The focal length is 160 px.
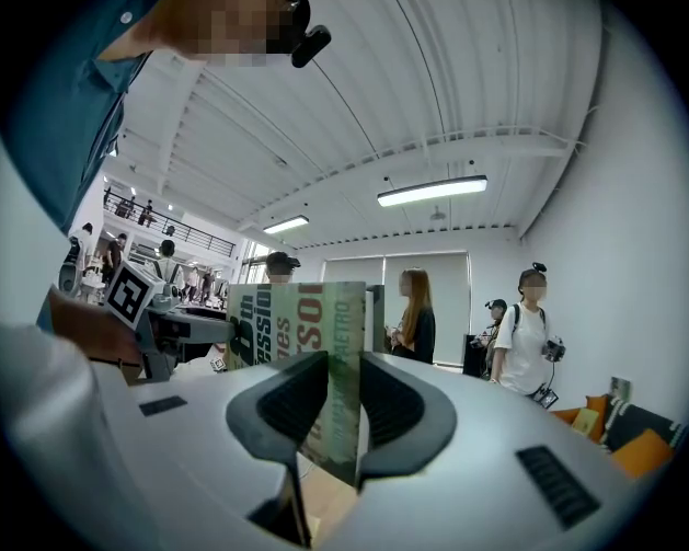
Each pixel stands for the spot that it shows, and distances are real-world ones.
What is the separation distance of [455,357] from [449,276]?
4.909 ft

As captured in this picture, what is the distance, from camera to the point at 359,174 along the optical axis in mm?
1722

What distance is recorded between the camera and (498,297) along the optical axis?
2177 millimetres

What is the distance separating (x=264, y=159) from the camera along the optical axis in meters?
1.680

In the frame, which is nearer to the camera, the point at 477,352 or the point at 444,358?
the point at 477,352

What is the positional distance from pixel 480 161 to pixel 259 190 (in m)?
2.975

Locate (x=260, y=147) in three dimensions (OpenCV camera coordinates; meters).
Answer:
(-0.961, -1.456, 1.493)

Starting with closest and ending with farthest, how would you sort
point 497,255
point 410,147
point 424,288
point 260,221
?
1. point 424,288
2. point 410,147
3. point 497,255
4. point 260,221

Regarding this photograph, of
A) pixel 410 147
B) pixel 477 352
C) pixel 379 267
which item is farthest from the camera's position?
pixel 379 267

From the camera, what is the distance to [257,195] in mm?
2425

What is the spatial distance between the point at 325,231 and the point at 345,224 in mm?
598

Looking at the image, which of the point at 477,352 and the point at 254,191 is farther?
the point at 254,191

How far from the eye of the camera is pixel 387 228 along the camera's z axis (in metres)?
3.103

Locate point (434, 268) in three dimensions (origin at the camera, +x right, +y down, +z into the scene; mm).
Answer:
(1753, -129, 3003)

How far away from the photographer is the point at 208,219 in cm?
281.4

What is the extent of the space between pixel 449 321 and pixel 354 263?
242.7cm

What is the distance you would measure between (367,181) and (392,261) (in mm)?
2062

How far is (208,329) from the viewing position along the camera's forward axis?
0.620ft

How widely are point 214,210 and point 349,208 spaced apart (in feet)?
9.420

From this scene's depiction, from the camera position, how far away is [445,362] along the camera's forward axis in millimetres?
2545

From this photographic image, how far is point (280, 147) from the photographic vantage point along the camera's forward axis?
1.514 meters

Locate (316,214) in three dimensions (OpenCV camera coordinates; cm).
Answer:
(-51.7, -111.2, 288.5)

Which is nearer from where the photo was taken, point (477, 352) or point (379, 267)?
point (477, 352)
